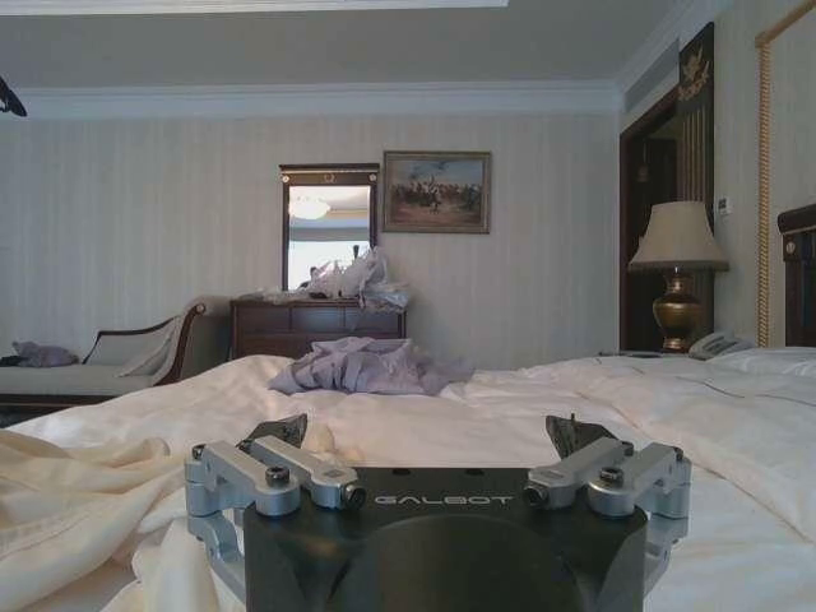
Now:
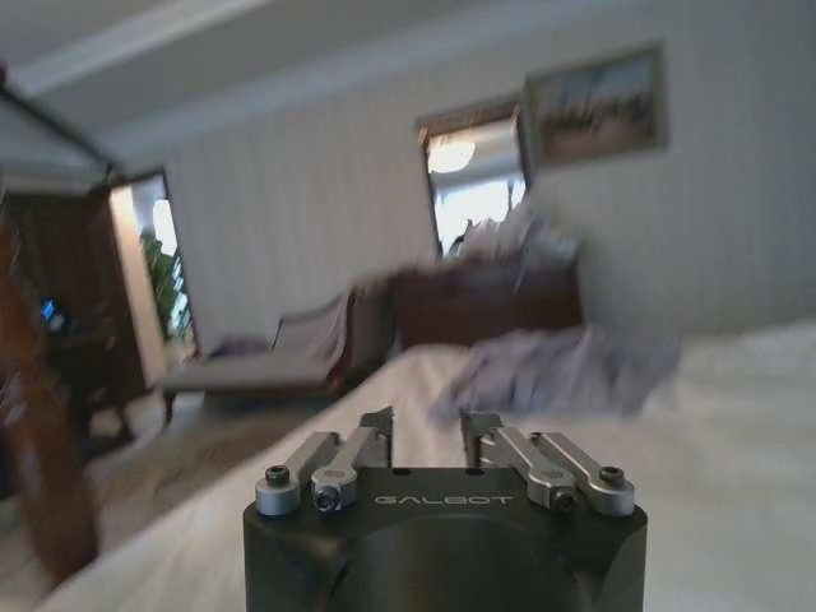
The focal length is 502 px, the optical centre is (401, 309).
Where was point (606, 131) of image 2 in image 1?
[443, 211]
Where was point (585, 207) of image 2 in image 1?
[420, 270]
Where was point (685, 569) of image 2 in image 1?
[448, 444]
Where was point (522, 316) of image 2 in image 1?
hidden
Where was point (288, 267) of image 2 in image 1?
[121, 279]
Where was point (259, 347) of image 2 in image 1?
[68, 358]
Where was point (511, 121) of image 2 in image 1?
[367, 186]
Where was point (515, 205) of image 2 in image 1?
[361, 256]
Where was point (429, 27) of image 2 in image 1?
[307, 87]
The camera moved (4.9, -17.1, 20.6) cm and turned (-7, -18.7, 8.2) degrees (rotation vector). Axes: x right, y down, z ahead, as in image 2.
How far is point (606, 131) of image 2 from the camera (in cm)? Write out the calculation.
Match in image 1: (443, 211)
Lens distortion: small
Without the rotation = (443, 211) rotated by (7, 18.7, -8.2) degrees = (602, 116)
Shift in y = 116 - 131 = -15 px
Pixels from centre = 116 - 309 = -193 px
Depth = (focal length * move down - pixels from centre * move ahead) / shift = (502 * (-17.1) - (-193) * 20.6) / (-15) = (-8584.2 - (-3975.8)) / (-15) = -4608.4 / (-15) = 307.2 cm
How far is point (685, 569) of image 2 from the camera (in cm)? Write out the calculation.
Match in image 1: (448, 444)
Lens distortion: small
Without the rotation = (448, 444) rotated by (7, 18.7, -8.2) degrees = (638, 368)
Shift in y = 368 - 569 = -201 px
Pixels from centre = 368 - 309 = 59 px
Depth = (focal length * move down - pixels from centre * move ahead) / shift = (502 * (-17.1) - 59 * 20.6) / (-201) = (-8584.2 - 1215.4) / (-201) = -9799.6 / (-201) = 48.8 cm
